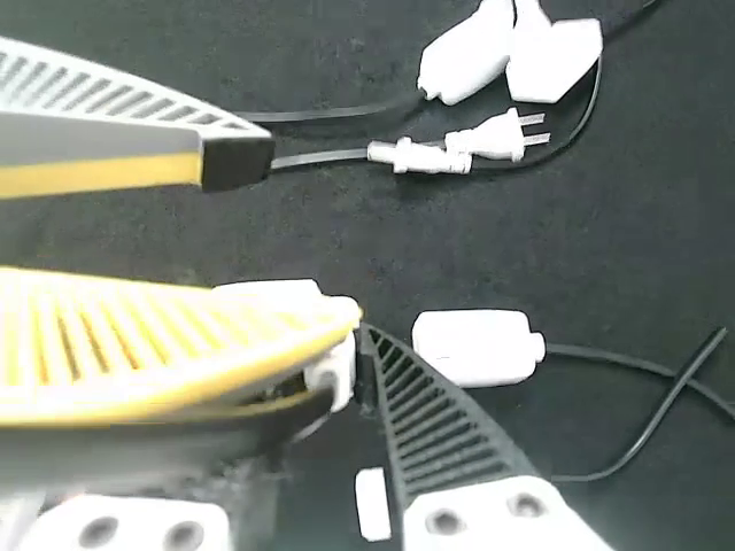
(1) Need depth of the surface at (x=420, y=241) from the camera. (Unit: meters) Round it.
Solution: ~0.26 meters
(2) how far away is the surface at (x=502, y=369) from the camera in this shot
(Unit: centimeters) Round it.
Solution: ~22 centimeters
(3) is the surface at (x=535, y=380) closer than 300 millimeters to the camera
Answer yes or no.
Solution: yes
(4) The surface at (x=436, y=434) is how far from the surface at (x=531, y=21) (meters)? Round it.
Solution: ~0.24 meters
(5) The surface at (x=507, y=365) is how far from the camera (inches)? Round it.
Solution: ~9 inches
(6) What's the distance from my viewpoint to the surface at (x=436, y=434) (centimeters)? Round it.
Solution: ~9 centimeters
